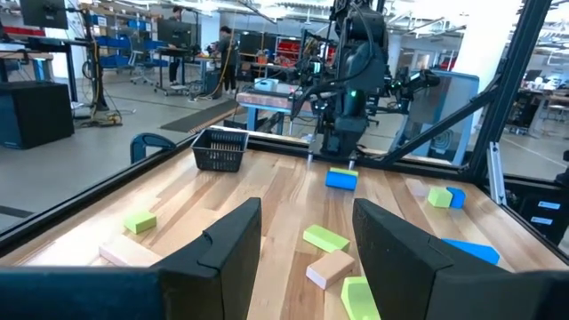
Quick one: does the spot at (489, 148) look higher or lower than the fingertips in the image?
Higher.
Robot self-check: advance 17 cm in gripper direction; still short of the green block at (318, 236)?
Yes.
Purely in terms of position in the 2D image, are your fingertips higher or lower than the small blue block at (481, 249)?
Higher.
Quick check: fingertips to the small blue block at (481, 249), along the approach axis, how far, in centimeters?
25.7
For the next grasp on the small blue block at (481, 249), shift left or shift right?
right
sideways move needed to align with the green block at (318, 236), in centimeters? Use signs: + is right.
+3.5
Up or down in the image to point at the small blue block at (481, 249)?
down
